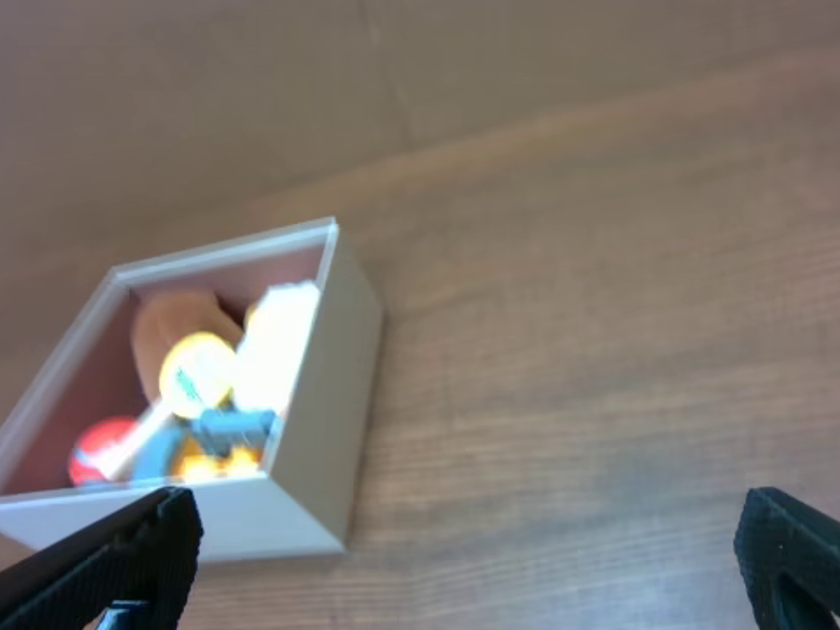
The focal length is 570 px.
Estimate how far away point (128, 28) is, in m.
0.541
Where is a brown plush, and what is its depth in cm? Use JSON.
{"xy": [179, 314], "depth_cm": 39.0}
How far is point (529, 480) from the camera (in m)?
0.319
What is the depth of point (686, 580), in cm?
26.2
